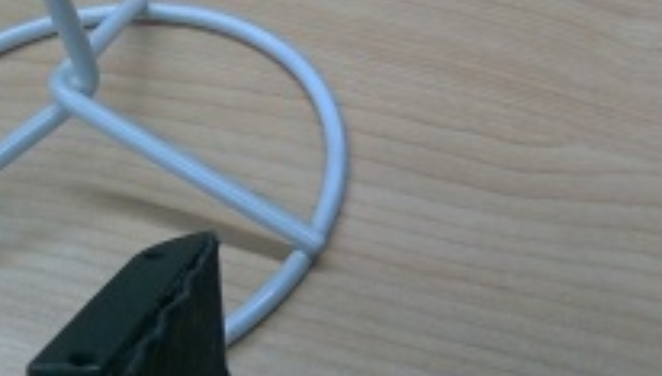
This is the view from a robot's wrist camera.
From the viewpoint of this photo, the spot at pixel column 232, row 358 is 15.6 centimeters away.
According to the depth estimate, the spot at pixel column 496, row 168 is 18.4 centimeters from the camera.
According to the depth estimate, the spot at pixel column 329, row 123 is 19.3 centimeters from the camera.
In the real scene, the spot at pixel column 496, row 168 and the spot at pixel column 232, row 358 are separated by 8.4 centimeters, point to point.
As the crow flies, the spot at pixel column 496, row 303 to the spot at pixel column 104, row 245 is 9.7 centimeters.
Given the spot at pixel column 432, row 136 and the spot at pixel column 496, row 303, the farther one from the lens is the spot at pixel column 432, row 136.
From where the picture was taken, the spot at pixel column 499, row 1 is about 22.8 centimeters away.
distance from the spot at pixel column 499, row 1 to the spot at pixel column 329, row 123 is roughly 7.9 centimeters
